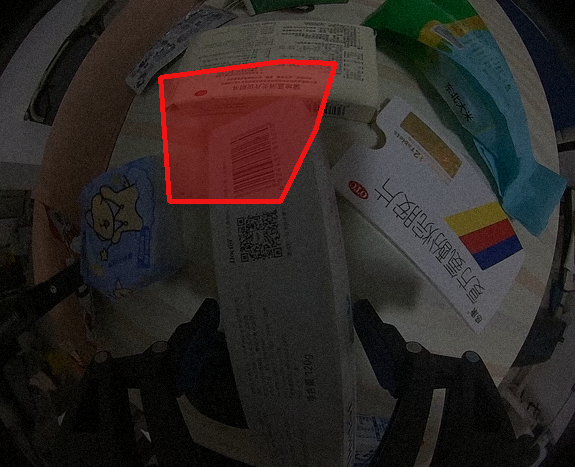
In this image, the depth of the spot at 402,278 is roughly 10.7cm.
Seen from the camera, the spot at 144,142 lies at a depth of 12.7cm.
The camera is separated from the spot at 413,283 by 10.6cm.
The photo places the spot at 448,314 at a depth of 10.2cm.
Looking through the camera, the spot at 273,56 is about 9.9cm away.
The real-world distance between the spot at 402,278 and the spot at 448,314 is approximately 4.2cm.
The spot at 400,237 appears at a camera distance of 10.3cm.
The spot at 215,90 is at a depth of 10.7cm.
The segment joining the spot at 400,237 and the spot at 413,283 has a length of 2.8cm.
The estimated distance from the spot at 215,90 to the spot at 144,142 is 6.5cm.
